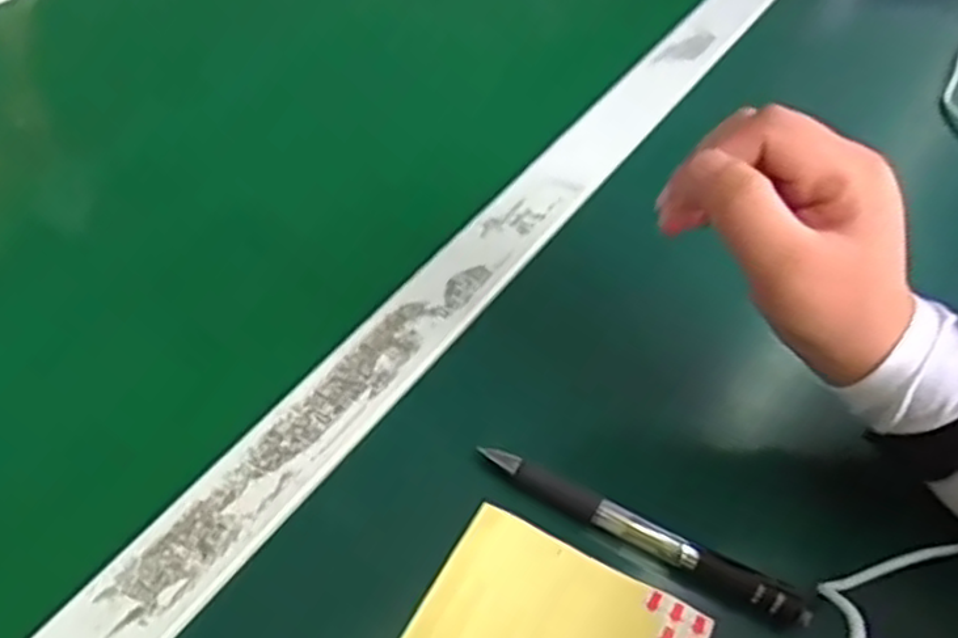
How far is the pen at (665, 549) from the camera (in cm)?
35.9
